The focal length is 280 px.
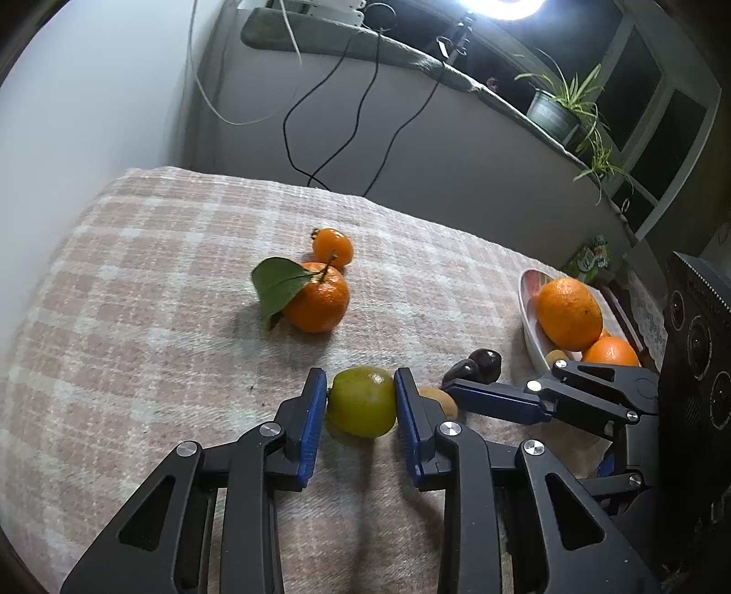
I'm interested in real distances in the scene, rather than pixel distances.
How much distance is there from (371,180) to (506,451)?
0.55 metres

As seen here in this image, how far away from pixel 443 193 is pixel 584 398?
0.56 meters

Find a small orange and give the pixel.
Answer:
(333,246)

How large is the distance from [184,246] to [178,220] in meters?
0.03

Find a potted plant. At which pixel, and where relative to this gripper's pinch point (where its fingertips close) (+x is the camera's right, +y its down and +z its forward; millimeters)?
(554, 112), offset (496, -524, 329)

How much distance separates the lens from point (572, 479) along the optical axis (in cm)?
4.9

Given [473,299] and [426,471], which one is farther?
[473,299]

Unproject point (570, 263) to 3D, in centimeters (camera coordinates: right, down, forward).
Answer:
(79.0, -15.3, 83.4)

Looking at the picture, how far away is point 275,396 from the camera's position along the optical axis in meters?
0.12

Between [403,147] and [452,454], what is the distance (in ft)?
1.76

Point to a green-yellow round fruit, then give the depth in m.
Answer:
[361,401], 0.112 m

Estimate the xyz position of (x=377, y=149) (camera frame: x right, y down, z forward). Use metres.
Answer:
(0.031, -0.292, 0.474)

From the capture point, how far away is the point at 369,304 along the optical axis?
18.3 centimetres

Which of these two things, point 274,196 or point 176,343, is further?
point 274,196

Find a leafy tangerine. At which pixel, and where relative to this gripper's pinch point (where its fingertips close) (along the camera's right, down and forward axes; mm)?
(317, 297), offset (-21, -38, 5)

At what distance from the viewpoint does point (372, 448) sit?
0.12m

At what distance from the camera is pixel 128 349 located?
0.10 meters

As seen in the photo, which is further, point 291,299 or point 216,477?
point 291,299

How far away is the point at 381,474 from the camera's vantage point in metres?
0.12

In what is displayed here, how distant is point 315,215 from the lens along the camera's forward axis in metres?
0.22

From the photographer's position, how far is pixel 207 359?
0.12 m
